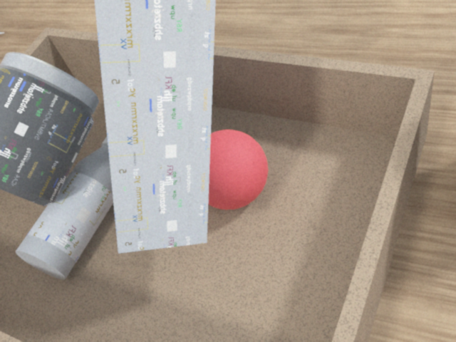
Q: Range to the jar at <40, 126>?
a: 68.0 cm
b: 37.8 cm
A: b
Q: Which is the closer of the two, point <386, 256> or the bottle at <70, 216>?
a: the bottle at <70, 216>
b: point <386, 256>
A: b
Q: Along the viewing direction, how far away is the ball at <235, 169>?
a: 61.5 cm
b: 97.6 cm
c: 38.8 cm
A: c
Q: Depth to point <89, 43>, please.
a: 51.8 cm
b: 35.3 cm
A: a
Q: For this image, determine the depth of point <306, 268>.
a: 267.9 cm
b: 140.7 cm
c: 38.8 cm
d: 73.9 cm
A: c
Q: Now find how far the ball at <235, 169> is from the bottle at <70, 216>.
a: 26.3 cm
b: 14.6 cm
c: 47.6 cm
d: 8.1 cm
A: b
